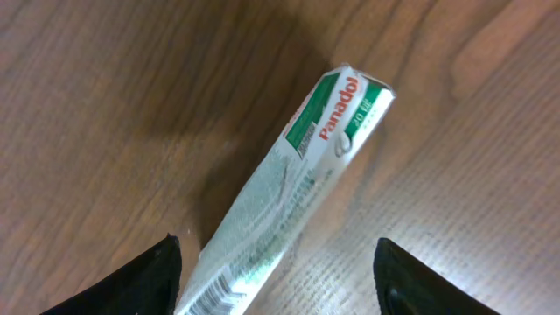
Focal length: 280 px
(1) What's the camera's distance to the surface at 239,178?
Solution: 155 millimetres
(2) What's the camera's distance to the surface at 205,244?
Solution: 162 millimetres
(3) What's the camera's distance to the surface at 479,291?
Solution: 152 millimetres
(4) What's the camera's distance to the surface at 416,162?
Solution: 146 millimetres
(5) What's the camera's distance to the surface at 96,68?
Solution: 153 millimetres
(6) What's the camera's distance to the surface at 284,186?
Solution: 103 millimetres
